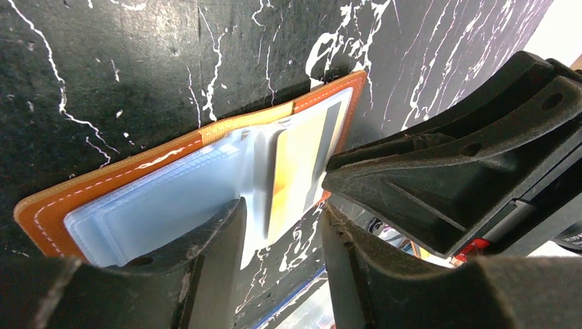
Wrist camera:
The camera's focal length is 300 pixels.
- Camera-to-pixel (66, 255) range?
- 9.4 centimeters
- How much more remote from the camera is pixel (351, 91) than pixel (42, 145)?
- 8.8 centimeters
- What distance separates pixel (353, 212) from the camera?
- 32.0 centimeters
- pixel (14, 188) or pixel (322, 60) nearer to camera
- pixel (14, 188)
